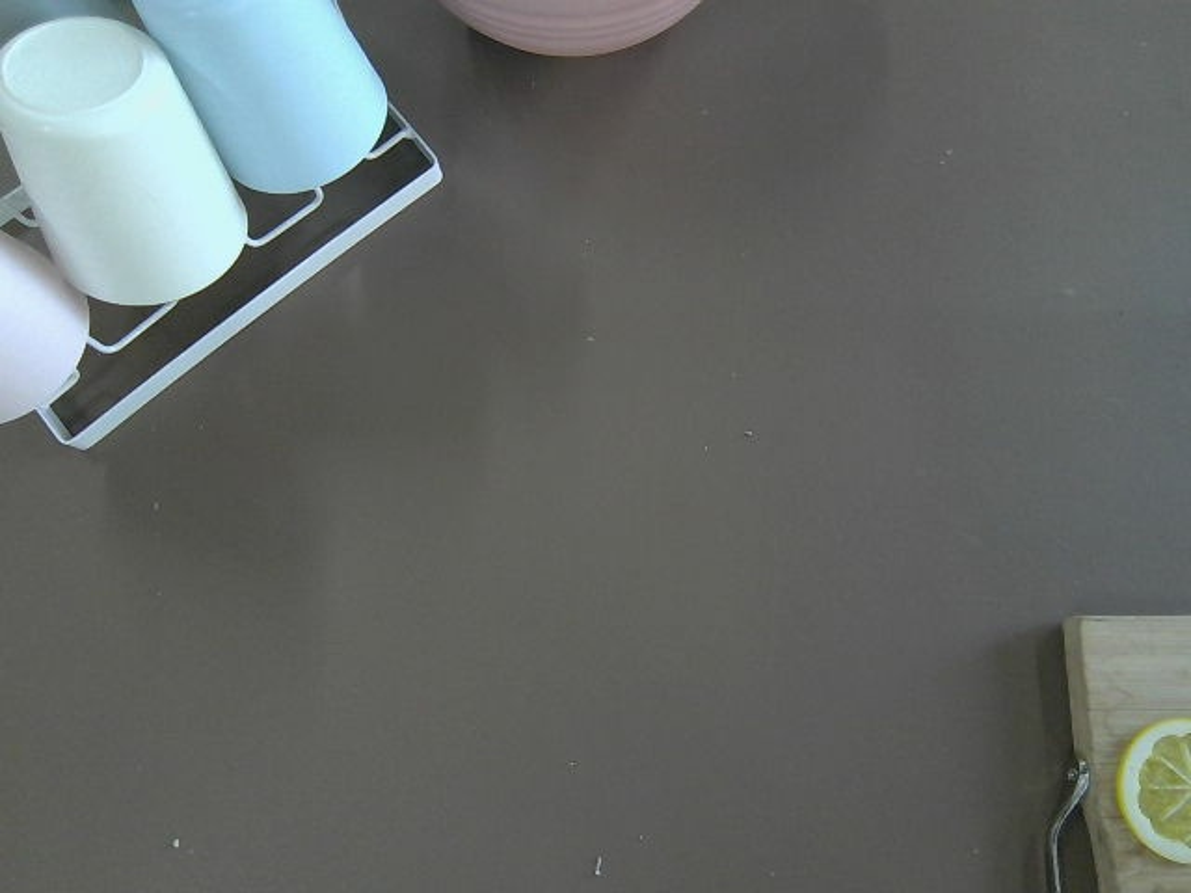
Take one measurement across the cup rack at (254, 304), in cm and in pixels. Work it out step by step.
Actual size ≈ 23.0 cm
Opposite edges: (39, 414), (413, 128)
Apparent size = sqrt((413 - 39)^2 + (414 - 128)^2) = 471 px
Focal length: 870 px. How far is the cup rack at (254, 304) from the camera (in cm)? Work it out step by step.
Distance from the camera = focal length * actual size / apparent size = 870 * 23.0 / 471 = 42.5 cm
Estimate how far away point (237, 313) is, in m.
0.420
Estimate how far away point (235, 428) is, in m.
0.421
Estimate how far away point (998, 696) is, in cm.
39.3
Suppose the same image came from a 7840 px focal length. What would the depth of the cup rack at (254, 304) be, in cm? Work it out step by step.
Distance from the camera = focal length * actual size / apparent size = 7840 * 23.0 / 471 = 382.8 cm
